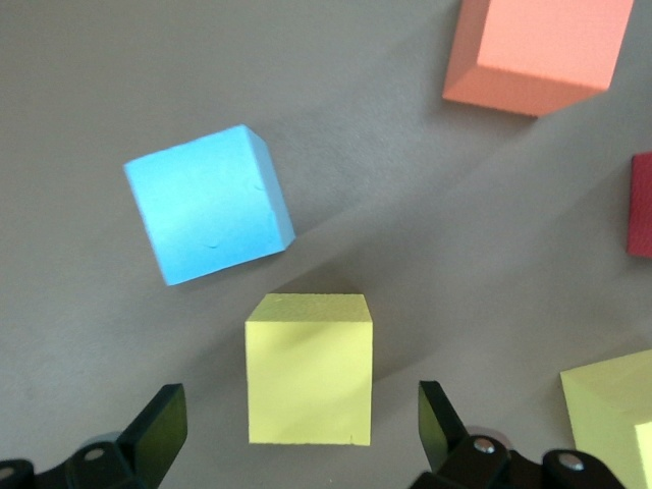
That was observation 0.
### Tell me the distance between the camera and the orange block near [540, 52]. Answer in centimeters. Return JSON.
{"estimate_cm": 16.9}

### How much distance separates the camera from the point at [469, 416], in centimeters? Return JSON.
{"estimate_cm": 25.2}

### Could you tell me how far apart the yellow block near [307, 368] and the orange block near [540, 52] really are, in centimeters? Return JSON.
{"estimate_cm": 17.6}

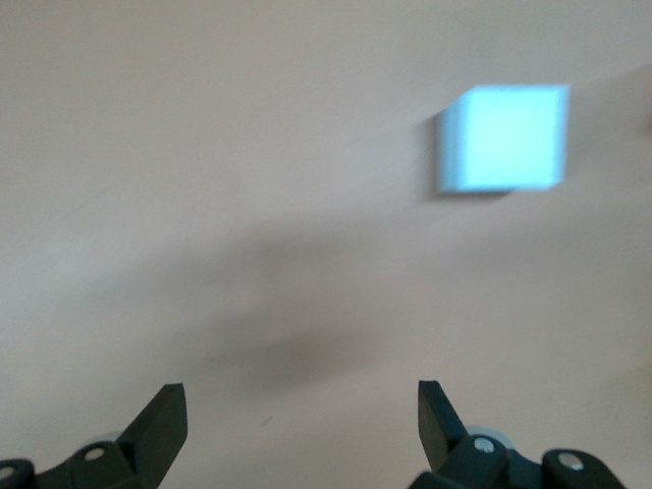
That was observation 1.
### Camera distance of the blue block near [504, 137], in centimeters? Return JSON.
{"estimate_cm": 24.6}

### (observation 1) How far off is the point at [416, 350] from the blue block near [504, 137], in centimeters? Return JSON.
{"estimate_cm": 17.5}

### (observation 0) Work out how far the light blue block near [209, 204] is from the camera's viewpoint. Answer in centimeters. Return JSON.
{"estimate_cm": 18.3}

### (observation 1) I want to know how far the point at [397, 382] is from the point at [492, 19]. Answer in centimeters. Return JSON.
{"estimate_cm": 29.1}

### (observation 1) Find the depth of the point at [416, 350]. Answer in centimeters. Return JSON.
{"estimate_cm": 32.1}

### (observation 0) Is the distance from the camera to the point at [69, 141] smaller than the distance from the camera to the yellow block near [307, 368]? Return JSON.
{"estimate": false}

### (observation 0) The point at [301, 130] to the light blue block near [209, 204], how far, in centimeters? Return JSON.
{"estimate_cm": 8.1}

